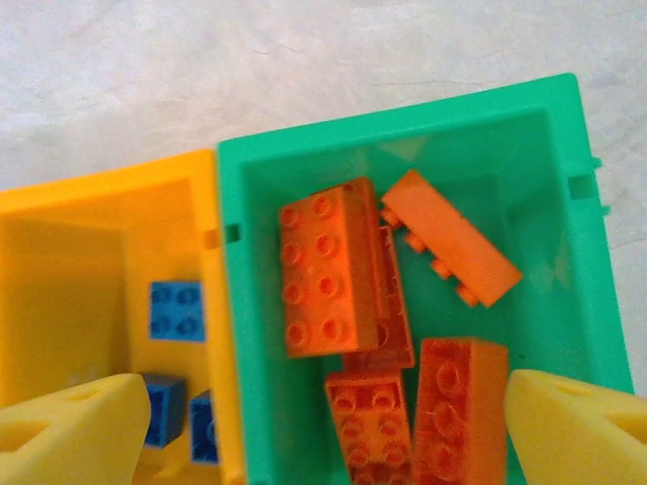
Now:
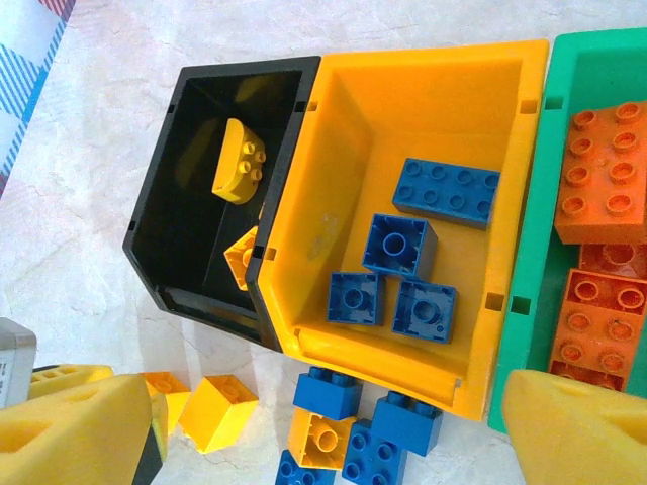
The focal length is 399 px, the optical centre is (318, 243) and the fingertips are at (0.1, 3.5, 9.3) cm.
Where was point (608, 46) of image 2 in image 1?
[269, 153]
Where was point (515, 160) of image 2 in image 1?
[213, 312]
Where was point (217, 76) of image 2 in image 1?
out of view
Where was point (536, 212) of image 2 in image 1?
[244, 379]
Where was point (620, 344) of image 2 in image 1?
[394, 439]
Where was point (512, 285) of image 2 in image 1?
[246, 474]
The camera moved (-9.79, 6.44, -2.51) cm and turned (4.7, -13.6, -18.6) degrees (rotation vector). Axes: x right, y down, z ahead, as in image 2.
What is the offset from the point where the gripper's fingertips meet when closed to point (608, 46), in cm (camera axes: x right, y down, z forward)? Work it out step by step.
In image 1: (269, 153)
Lens distortion: small
Without the rotation = (269, 153) rotated by (-4.7, 13.6, 18.6) degrees = (388, 190)
Disparity in x = 388 - 608 = -220 px
Pixels from centre = 388 - 318 = 70 px
Depth = (focal length · move right - pixels from centre · move ahead) / disparity = (399 · (-9.79) - 70 · (-2.51)) / (-220) = (-3906.21 - (-175.7)) / (-220) = -3730.51 / (-220) = 17.0 cm
Right of the camera ≈ 12.5 cm
Down from the camera ≈ -8.5 cm
Offset = (right, down, depth) - fingertips = (12.5, -8.5, 17.0) - (0.1, 3.5, 9.3) = (12.4, -12.0, 7.7) cm
Between the fingers? no
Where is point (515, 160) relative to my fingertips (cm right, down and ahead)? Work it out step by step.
In image 1: (213, 312)
Lens distortion: small
Without the rotation = (213, 312) rotated by (-4.7, 13.6, 18.6) degrees = (287, 321)
Disparity in x = 287 - 515 = -228 px
Pixels from centre = 287 - 318 = -31 px
Depth = (focal length · move right - pixels from centre · move ahead) / disparity = (399 · (-9.79) - (-31) · (-2.51)) / (-228) = (-3906.21 - 77.81) / (-228) = -3984.02 / (-228) = 17.5 cm
Right of the camera = (x - centre x) · depth / focal length = (515 - 318) · 17.5 / 399 = 8.6 cm
Down from the camera = (y - centre y) · depth / focal length = (160 - 243) · 17.5 / 399 = -3.6 cm
Offset = (right, down, depth) - fingertips = (8.6, -3.6, 17.5) - (0.1, 3.5, 9.3) = (8.5, -7.1, 8.2) cm
Between the fingers? no
